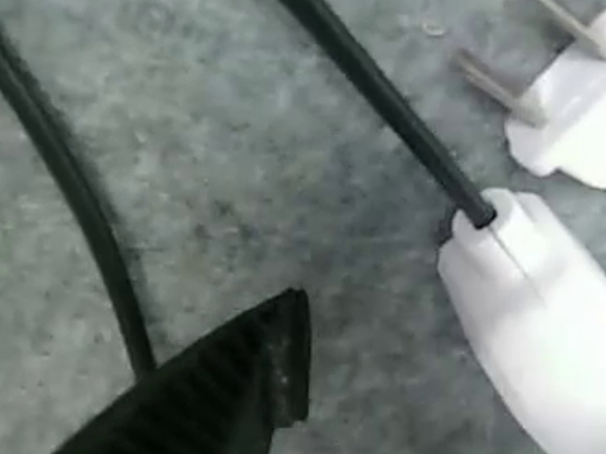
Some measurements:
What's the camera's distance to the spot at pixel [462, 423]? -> 144 millimetres
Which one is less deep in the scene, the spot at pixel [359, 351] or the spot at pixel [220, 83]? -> The spot at pixel [220, 83]
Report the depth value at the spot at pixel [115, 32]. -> 107 millimetres
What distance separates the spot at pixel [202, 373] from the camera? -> 108 millimetres
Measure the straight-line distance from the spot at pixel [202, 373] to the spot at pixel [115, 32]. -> 45 millimetres
